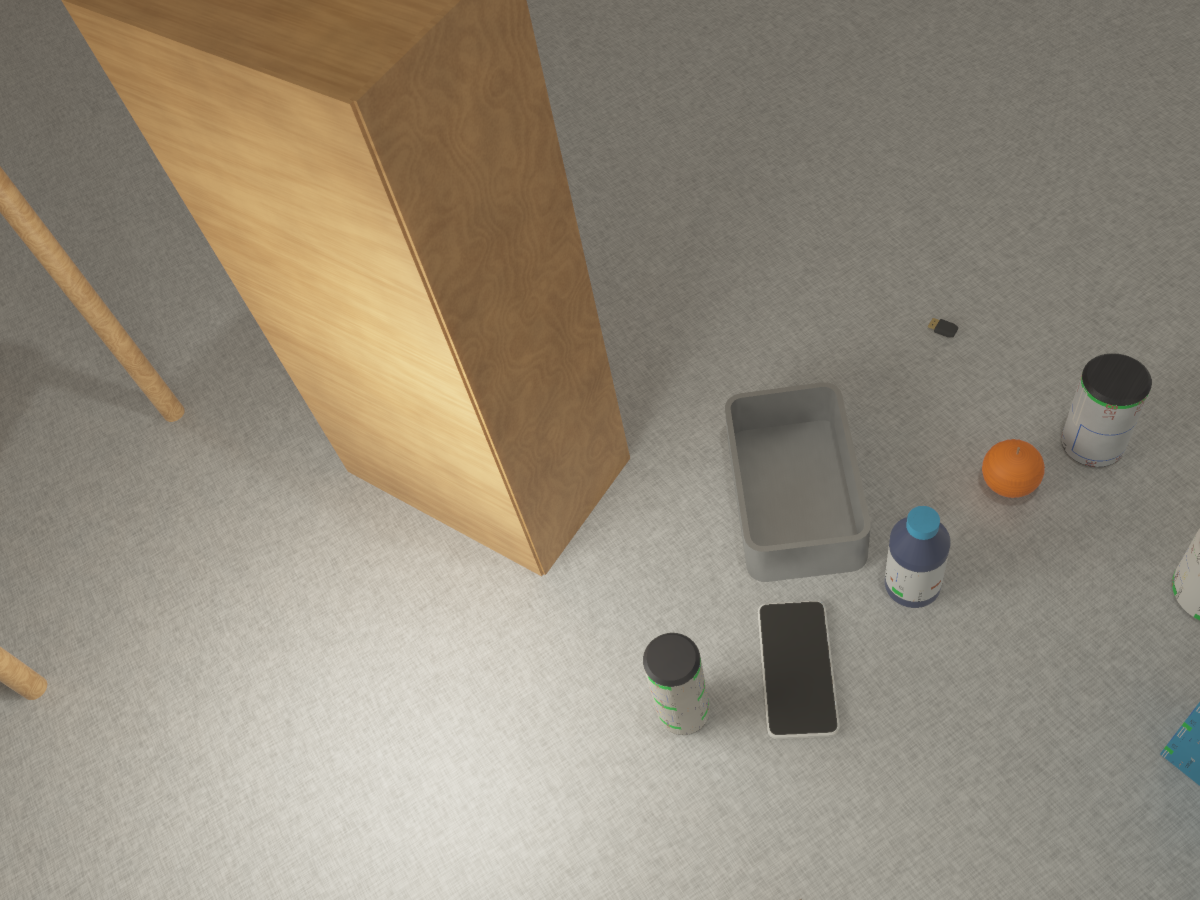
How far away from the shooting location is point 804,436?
4.302ft

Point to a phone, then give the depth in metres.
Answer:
[797, 670], 1.151 metres

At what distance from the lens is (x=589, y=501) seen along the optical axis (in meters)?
1.284

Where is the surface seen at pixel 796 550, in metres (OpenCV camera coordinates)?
(0.200, 0.102, 1.166)

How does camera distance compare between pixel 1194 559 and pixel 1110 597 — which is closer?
pixel 1194 559

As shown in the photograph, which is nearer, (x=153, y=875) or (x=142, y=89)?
(x=142, y=89)

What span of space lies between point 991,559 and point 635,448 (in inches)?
16.22

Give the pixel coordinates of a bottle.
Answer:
[917, 558]

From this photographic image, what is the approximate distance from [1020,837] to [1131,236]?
30.16 inches

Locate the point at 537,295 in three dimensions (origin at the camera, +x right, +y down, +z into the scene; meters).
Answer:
(-0.055, -0.137, 1.011)

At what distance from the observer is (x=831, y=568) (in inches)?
47.35

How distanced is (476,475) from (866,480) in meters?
0.441

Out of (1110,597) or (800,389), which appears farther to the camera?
(800,389)

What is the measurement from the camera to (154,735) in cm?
122.5

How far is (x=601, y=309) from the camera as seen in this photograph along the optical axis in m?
1.467

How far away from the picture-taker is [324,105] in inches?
29.45

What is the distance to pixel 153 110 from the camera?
0.905 meters

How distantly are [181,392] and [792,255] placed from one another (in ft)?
2.670

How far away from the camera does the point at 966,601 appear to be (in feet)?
3.853
